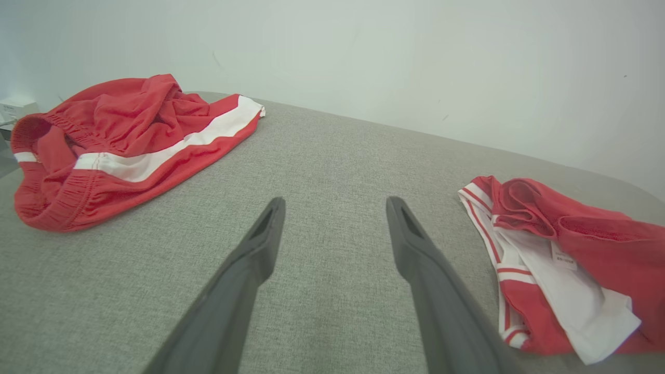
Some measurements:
Looking at this photo, what's the depth of the spot at (346, 167)?
11.8 inches
is there a small white label here
(Y/N)
Y
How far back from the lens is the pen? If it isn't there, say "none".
none
